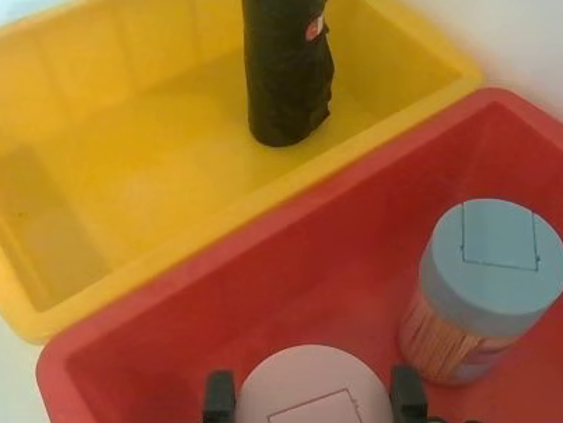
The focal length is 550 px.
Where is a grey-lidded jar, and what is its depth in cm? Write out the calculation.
Position in the image: (493, 272)
Edges: (429, 244), (520, 335)
Size in pixels = √((520 − 429)² + (335 − 244)²) = 129 px
Physical size ≈ 4.8 cm
Distance from the camera = focal length × physical size / size in pixels = 550 × 4.8 / 129 = 20.5 cm
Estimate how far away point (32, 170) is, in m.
0.33
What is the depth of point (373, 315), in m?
0.28
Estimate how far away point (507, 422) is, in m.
0.25
